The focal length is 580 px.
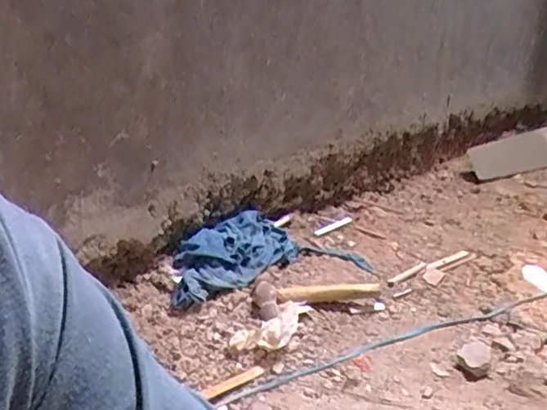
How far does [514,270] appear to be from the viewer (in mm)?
1428

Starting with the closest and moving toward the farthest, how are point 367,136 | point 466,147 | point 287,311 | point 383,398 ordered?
1. point 383,398
2. point 287,311
3. point 367,136
4. point 466,147

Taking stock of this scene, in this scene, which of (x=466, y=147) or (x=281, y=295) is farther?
(x=466, y=147)

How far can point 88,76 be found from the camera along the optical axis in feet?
3.246

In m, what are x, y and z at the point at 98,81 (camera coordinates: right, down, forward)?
(-0.302, -0.214, 1.010)

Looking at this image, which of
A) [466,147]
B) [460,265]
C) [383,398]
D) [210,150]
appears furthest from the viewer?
[466,147]

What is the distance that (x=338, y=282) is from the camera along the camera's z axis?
1215 mm

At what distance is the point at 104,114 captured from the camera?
1067 millimetres

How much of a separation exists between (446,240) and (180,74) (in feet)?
2.734

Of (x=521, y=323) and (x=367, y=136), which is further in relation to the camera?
(x=367, y=136)

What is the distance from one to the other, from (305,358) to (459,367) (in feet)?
0.897

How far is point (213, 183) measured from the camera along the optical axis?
1.273 m

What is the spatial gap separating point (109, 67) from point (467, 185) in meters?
1.460

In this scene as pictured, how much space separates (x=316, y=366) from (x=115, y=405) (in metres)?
0.810

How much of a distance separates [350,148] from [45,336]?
1.524 m

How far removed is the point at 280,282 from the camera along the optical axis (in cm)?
124.1

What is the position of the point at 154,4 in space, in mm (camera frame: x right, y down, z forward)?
(-216, -366, 1067)

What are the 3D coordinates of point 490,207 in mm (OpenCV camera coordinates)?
(682, 6, 1841)

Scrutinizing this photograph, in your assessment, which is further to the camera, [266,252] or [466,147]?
[466,147]

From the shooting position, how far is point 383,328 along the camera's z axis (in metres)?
1.139

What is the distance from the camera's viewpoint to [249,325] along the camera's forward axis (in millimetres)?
1072

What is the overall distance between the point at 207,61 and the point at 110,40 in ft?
0.820

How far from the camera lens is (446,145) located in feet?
6.839
